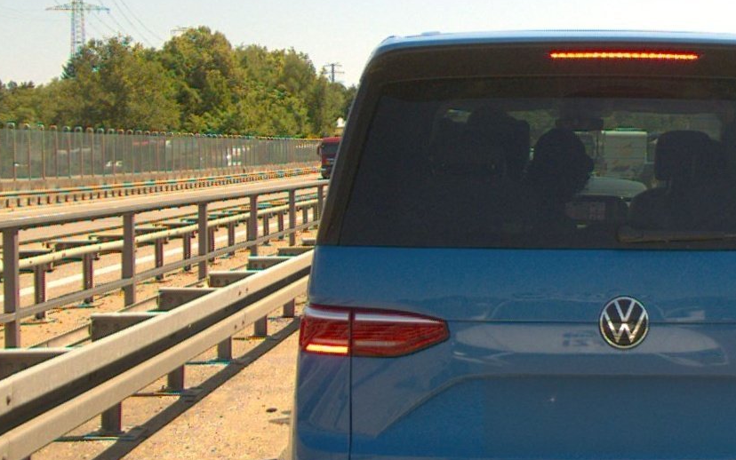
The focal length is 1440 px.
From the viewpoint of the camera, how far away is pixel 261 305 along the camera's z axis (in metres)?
9.58

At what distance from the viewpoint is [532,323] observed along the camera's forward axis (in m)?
3.73

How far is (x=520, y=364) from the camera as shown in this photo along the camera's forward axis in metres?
3.71

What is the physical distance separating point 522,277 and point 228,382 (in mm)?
5811

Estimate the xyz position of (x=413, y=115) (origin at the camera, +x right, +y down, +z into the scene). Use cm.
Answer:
(12, -30, 390)

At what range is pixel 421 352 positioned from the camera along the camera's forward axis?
151 inches

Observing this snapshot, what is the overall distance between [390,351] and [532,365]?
0.38 metres

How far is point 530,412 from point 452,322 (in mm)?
318

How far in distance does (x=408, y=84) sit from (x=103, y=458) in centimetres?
385

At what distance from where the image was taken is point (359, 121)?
13.0 feet

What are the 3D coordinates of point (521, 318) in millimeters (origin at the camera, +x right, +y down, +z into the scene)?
(396, 219, 3728)

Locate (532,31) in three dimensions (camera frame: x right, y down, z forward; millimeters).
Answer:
(478, -558, 4188)

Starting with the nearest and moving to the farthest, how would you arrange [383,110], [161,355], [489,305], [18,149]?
[489,305] < [383,110] < [161,355] < [18,149]

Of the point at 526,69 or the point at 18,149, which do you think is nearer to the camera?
the point at 526,69

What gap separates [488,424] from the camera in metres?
3.78

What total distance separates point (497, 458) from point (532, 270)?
18.7 inches

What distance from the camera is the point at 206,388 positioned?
359 inches

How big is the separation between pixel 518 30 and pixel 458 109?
1.73 feet

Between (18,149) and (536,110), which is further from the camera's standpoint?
(18,149)

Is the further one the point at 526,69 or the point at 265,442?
the point at 265,442

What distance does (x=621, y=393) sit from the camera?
3745 millimetres

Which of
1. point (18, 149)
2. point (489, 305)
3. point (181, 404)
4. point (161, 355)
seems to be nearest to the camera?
point (489, 305)

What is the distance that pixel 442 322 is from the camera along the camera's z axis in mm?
3729
